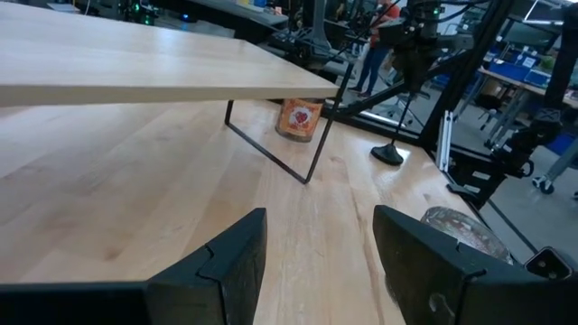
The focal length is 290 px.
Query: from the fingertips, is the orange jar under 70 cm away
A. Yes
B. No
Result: A
